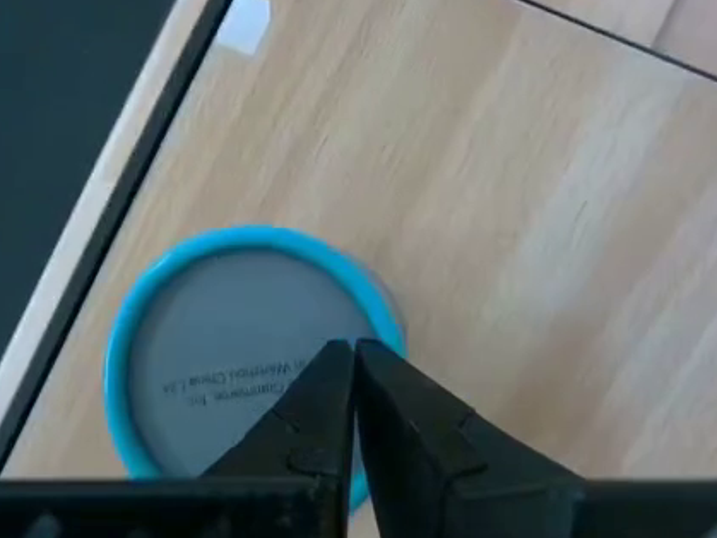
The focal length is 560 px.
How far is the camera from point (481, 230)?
0.162 metres

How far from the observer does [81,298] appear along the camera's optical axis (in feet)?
0.590

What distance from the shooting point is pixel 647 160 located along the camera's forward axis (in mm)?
160

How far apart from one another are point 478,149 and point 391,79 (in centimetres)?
3.3

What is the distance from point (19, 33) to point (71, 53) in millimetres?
127

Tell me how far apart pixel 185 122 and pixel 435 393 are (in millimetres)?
124

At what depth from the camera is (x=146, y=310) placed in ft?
0.381

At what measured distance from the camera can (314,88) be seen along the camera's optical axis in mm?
165

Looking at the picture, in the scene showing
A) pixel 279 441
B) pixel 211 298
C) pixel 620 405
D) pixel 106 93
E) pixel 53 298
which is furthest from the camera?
pixel 106 93

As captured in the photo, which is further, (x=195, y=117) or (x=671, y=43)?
(x=671, y=43)

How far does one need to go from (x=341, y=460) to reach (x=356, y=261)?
10.4 centimetres

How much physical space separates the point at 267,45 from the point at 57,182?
1.054m

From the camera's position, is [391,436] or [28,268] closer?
[391,436]

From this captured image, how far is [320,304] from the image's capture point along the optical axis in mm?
116

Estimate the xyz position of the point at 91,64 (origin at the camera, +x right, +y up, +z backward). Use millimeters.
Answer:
(-530, 406, -1045)

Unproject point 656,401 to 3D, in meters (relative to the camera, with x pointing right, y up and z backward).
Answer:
(0.080, -0.036, -0.158)

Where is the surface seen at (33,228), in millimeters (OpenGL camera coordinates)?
(-651, 81, -1045)

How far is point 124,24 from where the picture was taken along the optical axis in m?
1.046

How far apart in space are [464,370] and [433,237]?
0.039 m

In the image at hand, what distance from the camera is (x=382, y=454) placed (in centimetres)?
8.3

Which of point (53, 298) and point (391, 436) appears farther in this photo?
point (53, 298)

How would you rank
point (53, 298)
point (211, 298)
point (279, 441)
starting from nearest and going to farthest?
point (279, 441) → point (211, 298) → point (53, 298)

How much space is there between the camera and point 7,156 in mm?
1051
